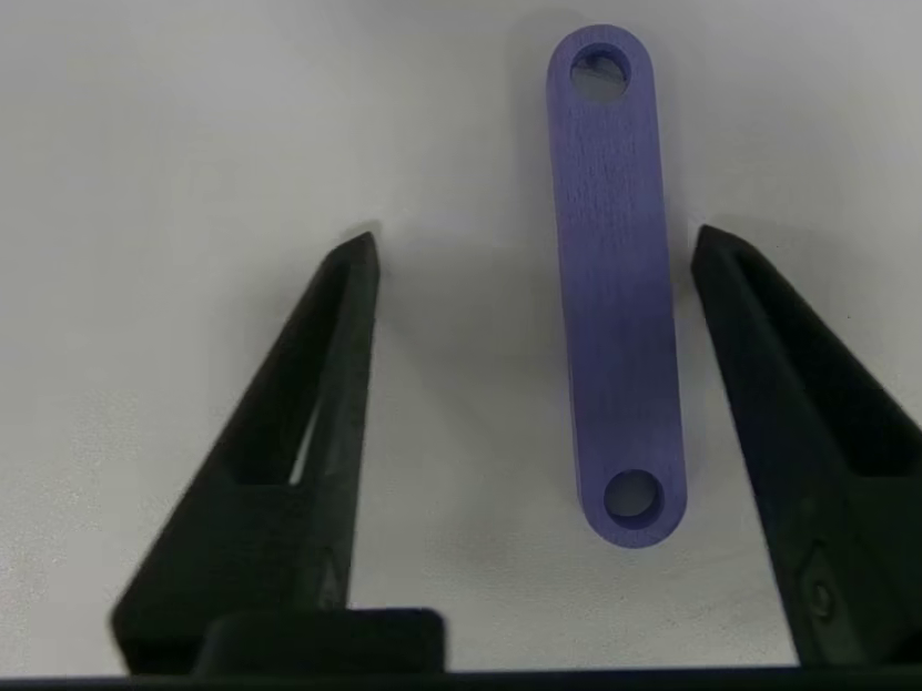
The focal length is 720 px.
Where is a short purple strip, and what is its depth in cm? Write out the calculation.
Pixel: (616, 287)
Edge pixels: (595, 26), (638, 548)
Size in pixels = √((638 - 595)² + (548 - 26)²) = 524 px
Physical size ≈ 8.4 cm
Distance from the camera = focal length · physical size / size in pixels = 720 · 8.4 / 524 = 11.5 cm
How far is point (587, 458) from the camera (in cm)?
11.4
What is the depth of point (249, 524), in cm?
7.0
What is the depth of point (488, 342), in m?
0.12
